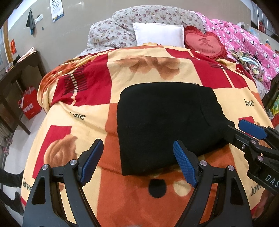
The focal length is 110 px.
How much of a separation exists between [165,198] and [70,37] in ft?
4.944

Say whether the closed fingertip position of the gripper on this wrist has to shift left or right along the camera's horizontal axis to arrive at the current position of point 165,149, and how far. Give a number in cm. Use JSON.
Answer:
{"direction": "right", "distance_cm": 3.6}

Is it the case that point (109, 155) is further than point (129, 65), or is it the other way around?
point (129, 65)

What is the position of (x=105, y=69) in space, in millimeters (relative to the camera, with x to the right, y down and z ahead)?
(-97, -132, 289)

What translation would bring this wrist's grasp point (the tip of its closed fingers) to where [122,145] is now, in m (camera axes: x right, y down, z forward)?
(-0.021, 0.007, 0.011)

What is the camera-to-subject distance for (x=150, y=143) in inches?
5.35

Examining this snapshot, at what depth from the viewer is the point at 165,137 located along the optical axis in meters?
0.141

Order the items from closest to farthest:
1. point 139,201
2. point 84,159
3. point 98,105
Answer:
point 84,159 → point 139,201 → point 98,105

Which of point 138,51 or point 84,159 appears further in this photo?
point 138,51

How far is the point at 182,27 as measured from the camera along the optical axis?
0.630m

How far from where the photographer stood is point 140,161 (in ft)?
0.409

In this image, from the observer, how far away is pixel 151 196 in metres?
0.124

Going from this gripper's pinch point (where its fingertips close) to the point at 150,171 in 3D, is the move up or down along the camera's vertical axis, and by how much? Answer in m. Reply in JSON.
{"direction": "down", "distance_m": 0.050}

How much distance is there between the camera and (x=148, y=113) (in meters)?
0.159

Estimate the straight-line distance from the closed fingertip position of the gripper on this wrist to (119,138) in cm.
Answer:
3.2

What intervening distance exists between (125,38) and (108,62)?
0.601 meters

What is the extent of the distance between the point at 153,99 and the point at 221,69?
0.315 m

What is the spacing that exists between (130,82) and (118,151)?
0.597ft

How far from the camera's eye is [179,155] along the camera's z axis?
3.75 inches

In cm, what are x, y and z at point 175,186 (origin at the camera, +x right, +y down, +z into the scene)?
(5.7, 11.0, 12.9)

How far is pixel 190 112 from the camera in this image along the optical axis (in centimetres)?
16.7

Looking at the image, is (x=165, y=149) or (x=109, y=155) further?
(x=109, y=155)

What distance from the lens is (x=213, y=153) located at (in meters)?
0.155

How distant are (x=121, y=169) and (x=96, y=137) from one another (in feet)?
0.271

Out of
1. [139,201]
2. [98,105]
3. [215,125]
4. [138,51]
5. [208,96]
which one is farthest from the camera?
[138,51]

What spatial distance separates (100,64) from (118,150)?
0.255 meters

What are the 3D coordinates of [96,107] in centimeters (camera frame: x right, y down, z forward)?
(-10.5, -1.7, 25.5)
